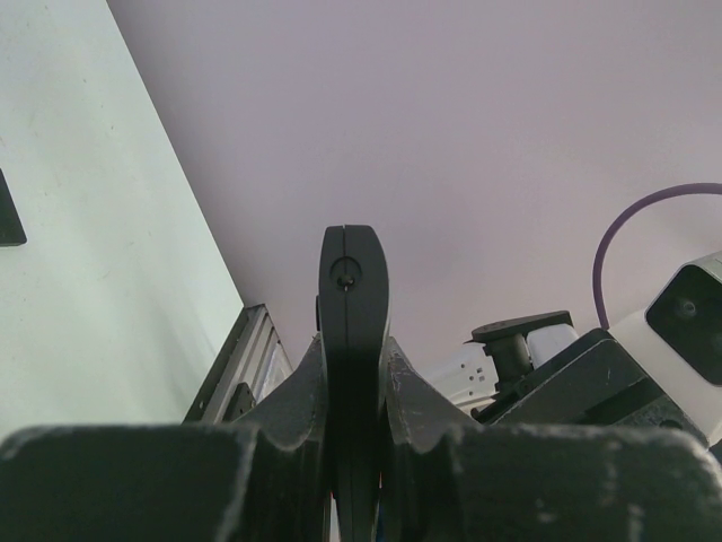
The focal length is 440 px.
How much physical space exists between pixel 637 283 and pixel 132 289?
0.800 m

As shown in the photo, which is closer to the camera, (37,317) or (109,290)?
(37,317)

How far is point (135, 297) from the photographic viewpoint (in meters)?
0.430

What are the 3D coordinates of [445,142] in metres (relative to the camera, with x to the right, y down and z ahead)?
(0.124, -0.203, 0.679)

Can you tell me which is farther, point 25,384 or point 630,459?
point 25,384

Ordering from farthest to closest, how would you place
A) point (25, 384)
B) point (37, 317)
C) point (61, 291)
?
point (61, 291), point (37, 317), point (25, 384)

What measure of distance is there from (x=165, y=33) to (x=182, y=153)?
163mm

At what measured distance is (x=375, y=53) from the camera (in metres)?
0.630

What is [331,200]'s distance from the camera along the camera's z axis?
2.331ft

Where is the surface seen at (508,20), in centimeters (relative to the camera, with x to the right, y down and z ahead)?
(20.2, -35.7, 61.5)

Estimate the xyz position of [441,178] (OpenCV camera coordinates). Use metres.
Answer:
(0.122, -0.152, 0.701)

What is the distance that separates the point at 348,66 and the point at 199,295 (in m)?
0.385

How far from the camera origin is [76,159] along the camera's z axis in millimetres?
400

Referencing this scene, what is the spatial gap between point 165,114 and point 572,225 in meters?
0.670

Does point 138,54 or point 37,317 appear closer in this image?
point 37,317

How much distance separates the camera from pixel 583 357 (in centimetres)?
19.3

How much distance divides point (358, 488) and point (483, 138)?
664mm

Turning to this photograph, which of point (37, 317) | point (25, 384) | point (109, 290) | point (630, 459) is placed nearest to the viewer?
point (630, 459)

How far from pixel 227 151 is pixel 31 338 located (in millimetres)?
443

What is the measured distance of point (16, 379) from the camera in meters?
0.280

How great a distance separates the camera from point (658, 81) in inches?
25.59

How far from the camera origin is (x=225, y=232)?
72.5 cm

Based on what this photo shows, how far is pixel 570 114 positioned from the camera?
2.186 feet
